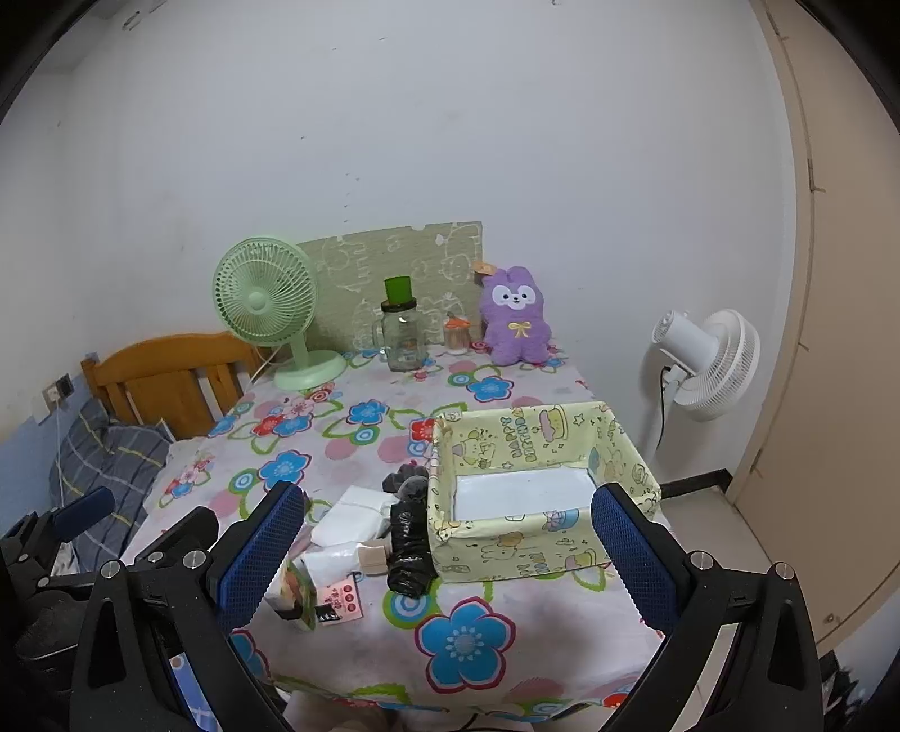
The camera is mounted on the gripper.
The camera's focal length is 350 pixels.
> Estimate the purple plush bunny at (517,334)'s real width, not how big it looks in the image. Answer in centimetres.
12
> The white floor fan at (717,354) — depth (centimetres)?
61
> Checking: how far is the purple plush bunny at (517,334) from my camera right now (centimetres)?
67
